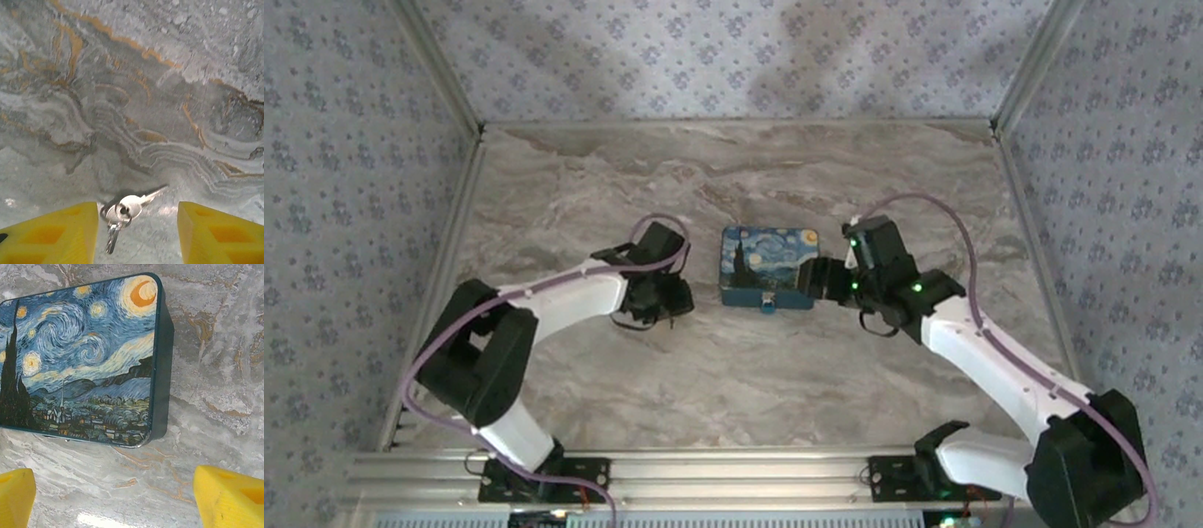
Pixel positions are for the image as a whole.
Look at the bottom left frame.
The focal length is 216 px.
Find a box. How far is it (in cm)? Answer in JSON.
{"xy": [78, 360], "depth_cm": 17.2}
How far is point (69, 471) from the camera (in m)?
0.249
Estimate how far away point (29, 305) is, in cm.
20.3
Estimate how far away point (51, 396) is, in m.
0.179
